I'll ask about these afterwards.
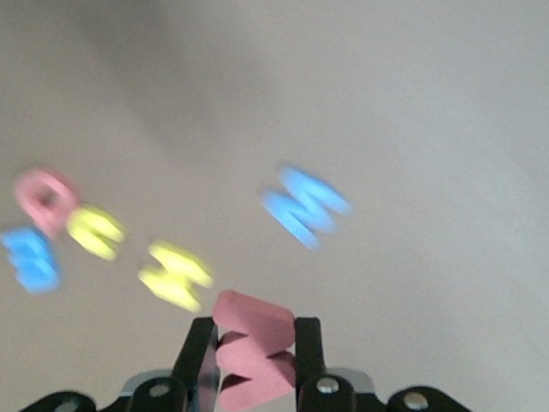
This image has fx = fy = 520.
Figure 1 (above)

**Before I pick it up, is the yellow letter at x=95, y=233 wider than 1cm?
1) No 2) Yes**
2

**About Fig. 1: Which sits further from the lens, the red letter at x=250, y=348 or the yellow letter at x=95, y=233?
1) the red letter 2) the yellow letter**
2

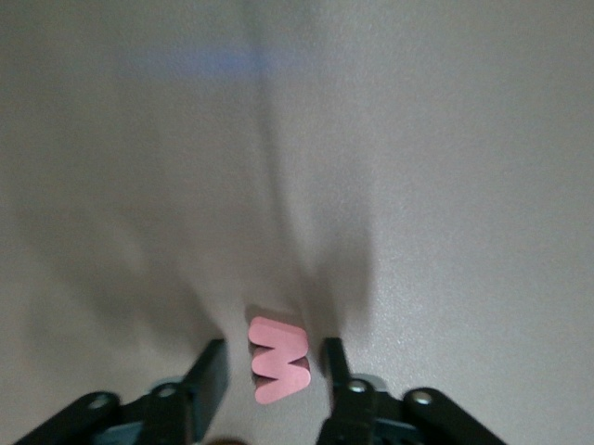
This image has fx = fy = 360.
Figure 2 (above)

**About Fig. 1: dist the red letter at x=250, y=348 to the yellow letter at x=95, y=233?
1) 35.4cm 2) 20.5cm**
2

